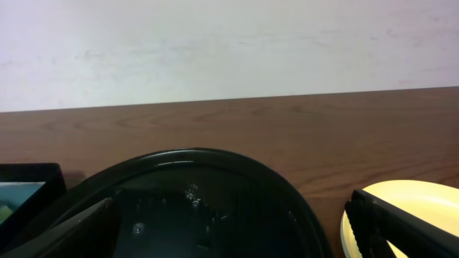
The yellow plate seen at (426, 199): nearer than 63cm to the end effector's fingertips? Answer: Yes
